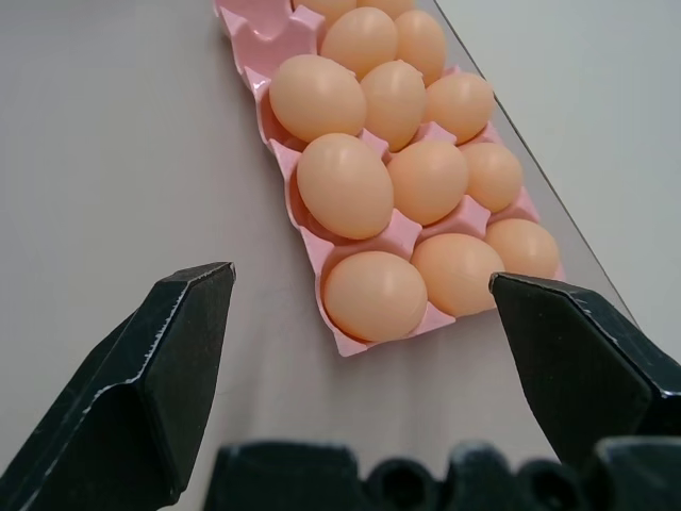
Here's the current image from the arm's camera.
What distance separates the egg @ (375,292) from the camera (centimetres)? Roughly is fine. Roughly 17 cm from the viewpoint.
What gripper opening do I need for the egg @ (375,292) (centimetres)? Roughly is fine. I'd estimate 4 cm.
